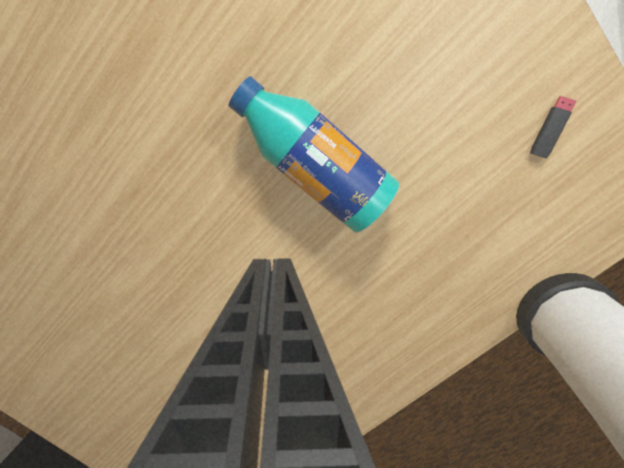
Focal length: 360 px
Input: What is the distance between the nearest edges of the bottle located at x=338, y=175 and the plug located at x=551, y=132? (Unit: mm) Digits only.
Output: 120
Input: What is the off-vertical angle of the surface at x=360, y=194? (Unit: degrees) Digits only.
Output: 83
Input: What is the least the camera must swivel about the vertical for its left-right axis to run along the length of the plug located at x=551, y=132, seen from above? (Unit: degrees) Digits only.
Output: 74
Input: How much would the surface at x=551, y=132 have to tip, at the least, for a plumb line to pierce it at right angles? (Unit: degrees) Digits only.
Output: 1
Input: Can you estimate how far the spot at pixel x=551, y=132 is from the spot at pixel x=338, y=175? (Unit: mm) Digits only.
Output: 189
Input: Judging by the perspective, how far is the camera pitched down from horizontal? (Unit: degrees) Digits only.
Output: 70
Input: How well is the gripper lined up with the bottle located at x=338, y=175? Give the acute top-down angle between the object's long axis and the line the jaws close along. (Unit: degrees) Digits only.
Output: 41
